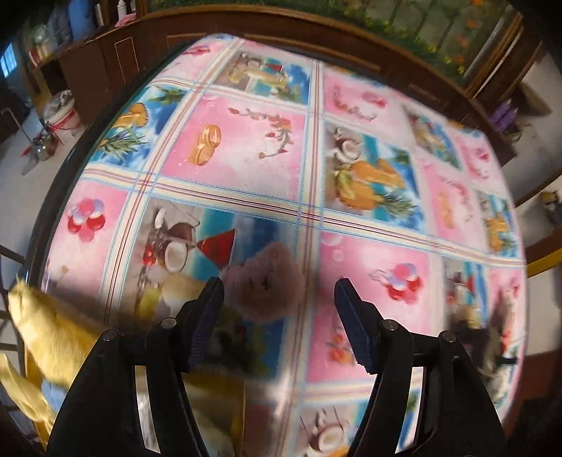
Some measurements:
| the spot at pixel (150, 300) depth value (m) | 0.135 |
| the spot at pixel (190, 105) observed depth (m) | 0.202 |
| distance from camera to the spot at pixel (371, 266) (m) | 0.175 |
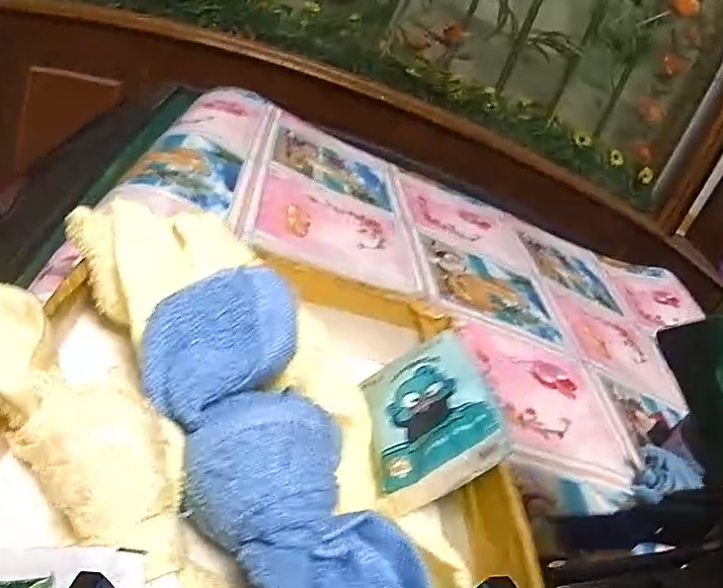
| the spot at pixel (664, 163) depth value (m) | 1.549 |
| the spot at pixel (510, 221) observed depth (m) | 0.755 |
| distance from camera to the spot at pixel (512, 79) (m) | 1.446 |
